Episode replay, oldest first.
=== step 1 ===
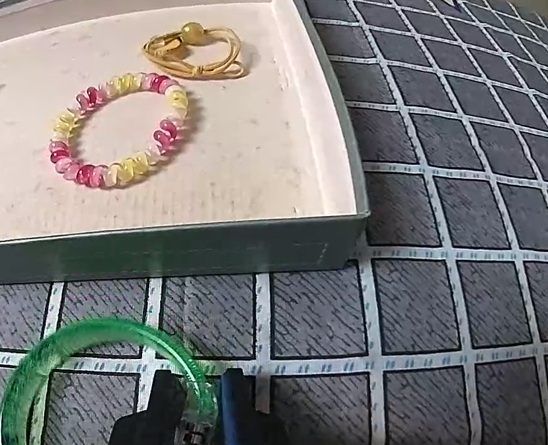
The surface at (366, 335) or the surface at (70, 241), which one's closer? The surface at (70, 241)
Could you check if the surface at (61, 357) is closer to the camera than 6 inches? Yes
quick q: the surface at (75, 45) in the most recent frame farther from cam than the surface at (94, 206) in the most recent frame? Yes
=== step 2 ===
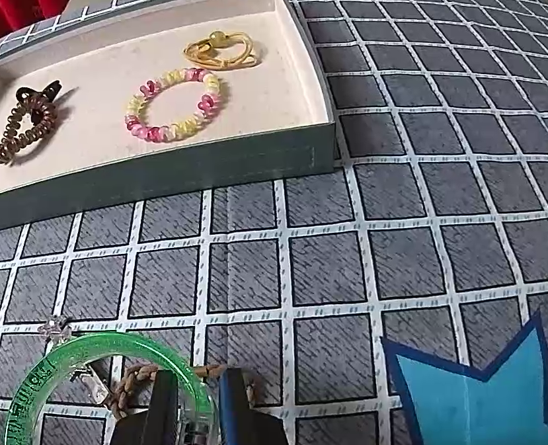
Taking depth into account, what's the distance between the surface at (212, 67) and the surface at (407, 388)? Around 9.5 inches
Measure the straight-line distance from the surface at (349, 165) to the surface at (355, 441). Around 5.6 inches
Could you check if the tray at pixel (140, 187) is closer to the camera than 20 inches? Yes
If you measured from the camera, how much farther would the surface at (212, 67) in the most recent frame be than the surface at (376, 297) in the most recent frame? Around 4.0 inches
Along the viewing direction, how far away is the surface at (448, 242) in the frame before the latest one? Around 6.4 inches
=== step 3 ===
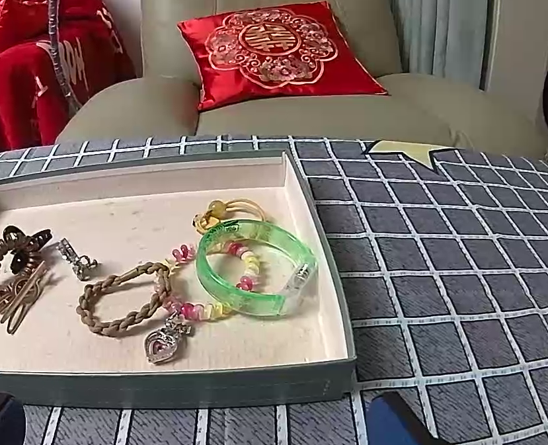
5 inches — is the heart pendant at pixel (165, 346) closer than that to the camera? No
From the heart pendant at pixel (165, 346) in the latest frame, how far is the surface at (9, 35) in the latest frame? Around 39.6 inches
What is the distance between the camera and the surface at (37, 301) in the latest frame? Around 9.1 inches
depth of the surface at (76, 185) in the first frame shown Around 6.3 inches
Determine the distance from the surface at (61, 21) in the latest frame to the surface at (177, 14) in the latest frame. Around 16.7 inches
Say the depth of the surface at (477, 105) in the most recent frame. Around 32.1 inches
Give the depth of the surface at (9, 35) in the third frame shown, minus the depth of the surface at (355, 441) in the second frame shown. 25.8 inches
